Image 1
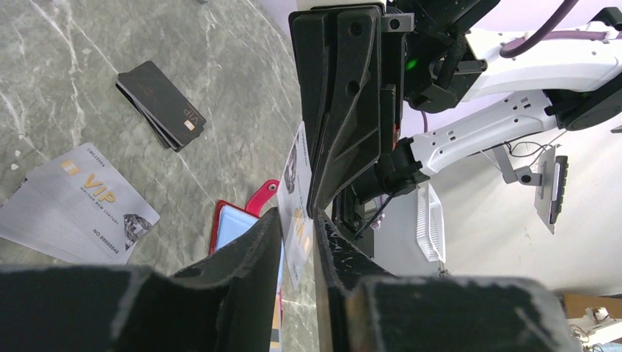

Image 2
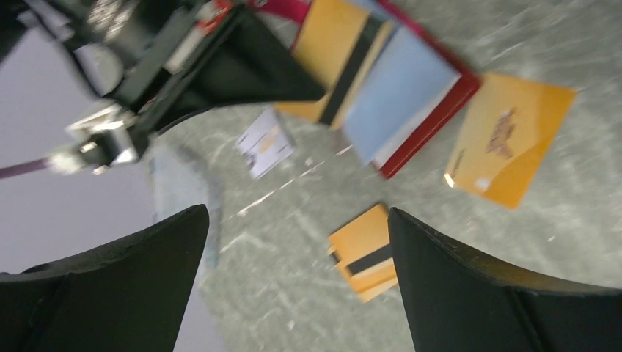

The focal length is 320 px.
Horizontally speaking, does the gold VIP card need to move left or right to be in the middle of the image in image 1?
Right
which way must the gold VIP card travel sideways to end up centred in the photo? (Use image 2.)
Left
